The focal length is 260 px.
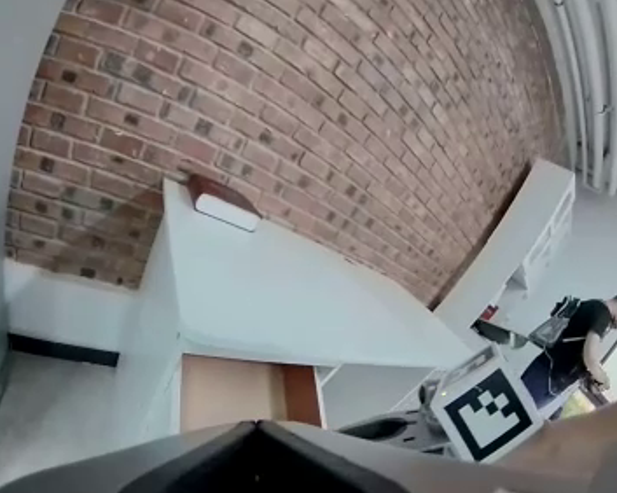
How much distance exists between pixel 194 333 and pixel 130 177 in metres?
0.605

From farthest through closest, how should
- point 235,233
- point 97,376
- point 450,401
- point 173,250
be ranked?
point 97,376, point 235,233, point 173,250, point 450,401

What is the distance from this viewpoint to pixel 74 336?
2.106 feet

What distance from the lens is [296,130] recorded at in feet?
2.594

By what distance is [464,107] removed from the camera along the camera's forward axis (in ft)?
3.547

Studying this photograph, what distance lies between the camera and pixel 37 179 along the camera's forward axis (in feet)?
1.543

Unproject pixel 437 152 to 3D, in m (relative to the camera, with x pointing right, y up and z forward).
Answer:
(0.566, 0.414, 1.127)

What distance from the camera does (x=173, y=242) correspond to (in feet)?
1.143

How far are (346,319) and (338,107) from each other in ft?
2.180

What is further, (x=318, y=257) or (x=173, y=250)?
(x=318, y=257)

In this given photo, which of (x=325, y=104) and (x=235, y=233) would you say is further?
(x=325, y=104)

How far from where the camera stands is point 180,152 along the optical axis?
0.655 meters

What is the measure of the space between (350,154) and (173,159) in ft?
1.884

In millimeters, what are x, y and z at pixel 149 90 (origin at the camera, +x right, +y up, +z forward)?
(-370, 407, 547)

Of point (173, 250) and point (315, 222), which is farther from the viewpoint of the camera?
point (315, 222)

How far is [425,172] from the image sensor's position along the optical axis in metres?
1.142

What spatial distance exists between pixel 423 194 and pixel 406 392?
848 mm

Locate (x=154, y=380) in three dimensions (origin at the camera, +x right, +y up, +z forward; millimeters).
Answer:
(-224, -194, 311)

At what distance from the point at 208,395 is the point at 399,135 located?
3.418 ft

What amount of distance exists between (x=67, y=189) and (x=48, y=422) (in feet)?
2.338

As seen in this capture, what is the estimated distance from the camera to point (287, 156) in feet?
2.677

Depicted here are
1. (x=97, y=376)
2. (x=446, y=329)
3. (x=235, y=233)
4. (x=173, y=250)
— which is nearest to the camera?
(x=173, y=250)

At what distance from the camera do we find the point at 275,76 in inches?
27.05
